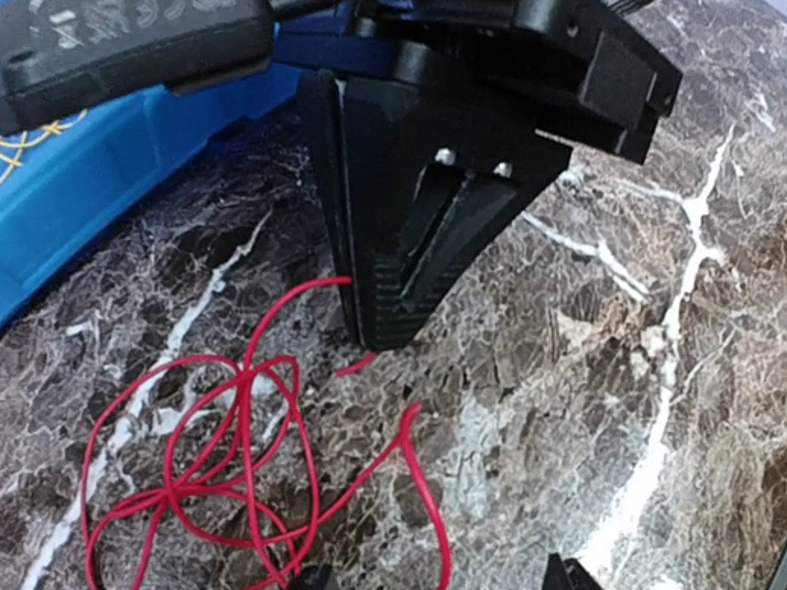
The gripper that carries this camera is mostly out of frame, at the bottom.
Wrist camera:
Question: Is the gripper more to the left than the blue bin at pixel [79, 180] is? Return a boolean.
Answer: false

Question: what depth is the blue bin at pixel [79, 180] at
In centimeters, please.
Answer: Close to 13.5 centimeters.

Question: vertical gripper-frame offset to the blue bin at pixel [79, 180] in centimeters?
Answer: Should be 7.0 centimeters up.

